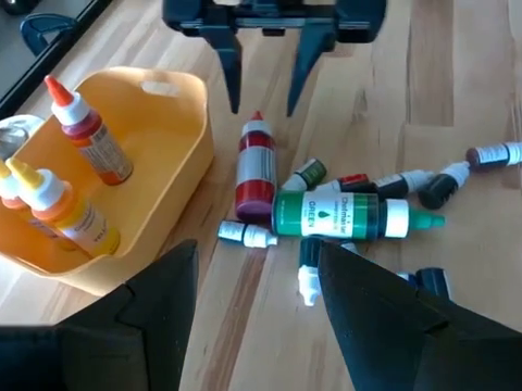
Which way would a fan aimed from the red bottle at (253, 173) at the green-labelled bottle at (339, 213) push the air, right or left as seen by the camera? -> right
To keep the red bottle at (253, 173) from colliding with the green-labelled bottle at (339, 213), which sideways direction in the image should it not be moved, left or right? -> right
